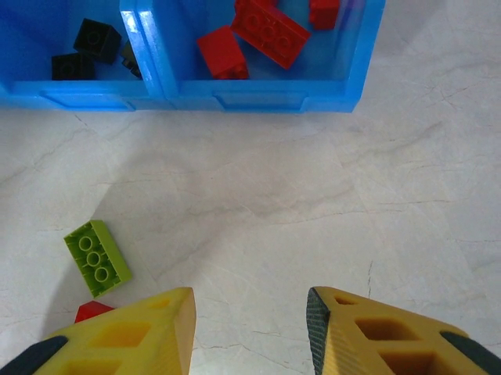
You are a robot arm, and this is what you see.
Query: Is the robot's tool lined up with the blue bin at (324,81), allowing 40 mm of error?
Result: no
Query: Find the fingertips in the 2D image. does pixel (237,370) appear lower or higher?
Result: lower
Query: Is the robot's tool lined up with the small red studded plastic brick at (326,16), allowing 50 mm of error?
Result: no
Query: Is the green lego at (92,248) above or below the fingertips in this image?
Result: above
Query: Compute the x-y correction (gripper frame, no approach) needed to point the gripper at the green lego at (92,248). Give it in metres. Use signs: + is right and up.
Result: -0.14, -0.10
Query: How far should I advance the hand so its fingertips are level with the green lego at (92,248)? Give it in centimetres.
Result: 16
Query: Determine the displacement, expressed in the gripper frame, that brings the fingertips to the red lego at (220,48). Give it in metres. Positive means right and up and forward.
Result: -0.03, 0.06, 0.23
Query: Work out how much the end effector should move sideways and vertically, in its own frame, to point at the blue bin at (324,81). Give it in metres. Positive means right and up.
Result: 0.06, 0.04
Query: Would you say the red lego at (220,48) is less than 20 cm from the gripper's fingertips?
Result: no
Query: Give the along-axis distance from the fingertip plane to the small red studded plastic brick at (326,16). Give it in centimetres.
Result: 25
